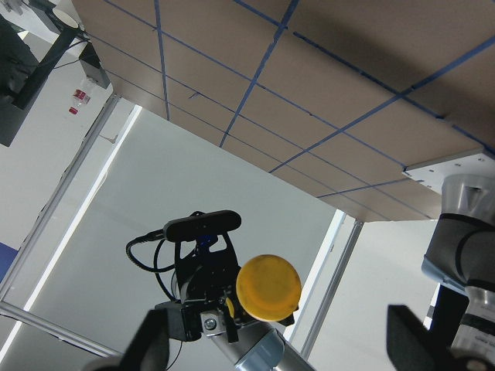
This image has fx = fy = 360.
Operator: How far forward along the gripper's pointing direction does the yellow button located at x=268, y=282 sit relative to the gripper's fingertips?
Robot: The yellow button located at x=268, y=282 is 54 mm ahead.
